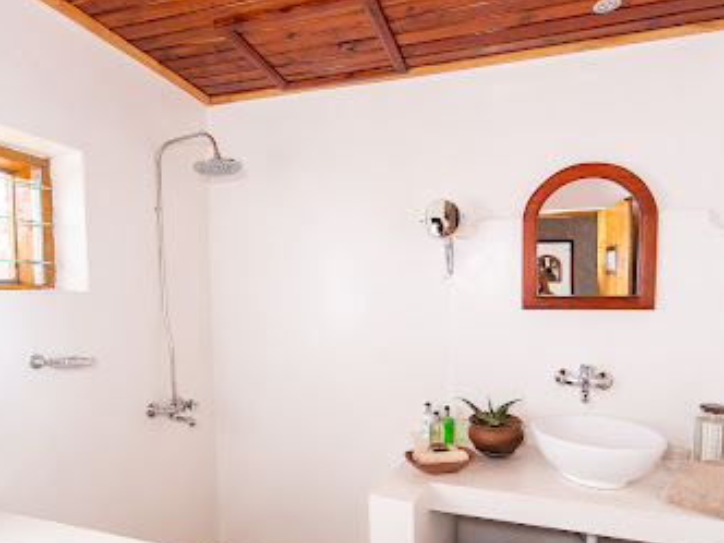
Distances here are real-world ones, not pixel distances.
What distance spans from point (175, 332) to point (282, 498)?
99cm

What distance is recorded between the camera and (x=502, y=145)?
2.12m

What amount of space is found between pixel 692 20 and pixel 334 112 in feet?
4.64

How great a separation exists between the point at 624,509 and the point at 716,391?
0.75 metres

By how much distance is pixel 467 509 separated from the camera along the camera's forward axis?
5.05ft

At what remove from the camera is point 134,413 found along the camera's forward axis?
1898 millimetres

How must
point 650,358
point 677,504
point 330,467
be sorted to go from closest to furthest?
point 677,504
point 650,358
point 330,467

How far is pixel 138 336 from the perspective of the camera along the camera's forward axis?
1951 mm

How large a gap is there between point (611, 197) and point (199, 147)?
6.11 ft

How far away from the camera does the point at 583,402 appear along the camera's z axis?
6.45ft

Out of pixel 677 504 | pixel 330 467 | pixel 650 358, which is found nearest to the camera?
pixel 677 504

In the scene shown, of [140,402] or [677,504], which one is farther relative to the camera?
[140,402]

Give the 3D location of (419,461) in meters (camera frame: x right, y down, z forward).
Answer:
(0.20, 0.68, 1.64)

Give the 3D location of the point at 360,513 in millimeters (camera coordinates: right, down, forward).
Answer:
(-11, 1174, 2191)

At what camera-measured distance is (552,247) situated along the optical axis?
2.03 meters

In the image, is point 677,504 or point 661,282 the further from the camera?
point 661,282

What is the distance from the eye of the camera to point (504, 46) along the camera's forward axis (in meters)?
2.07

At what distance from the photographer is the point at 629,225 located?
77.2 inches

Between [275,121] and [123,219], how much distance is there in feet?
2.95

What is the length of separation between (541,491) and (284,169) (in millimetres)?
1772

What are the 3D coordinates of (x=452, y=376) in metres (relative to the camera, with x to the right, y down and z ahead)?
(0.40, 0.49, 2.13)

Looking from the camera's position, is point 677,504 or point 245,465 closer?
point 677,504

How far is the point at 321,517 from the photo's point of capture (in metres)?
2.25
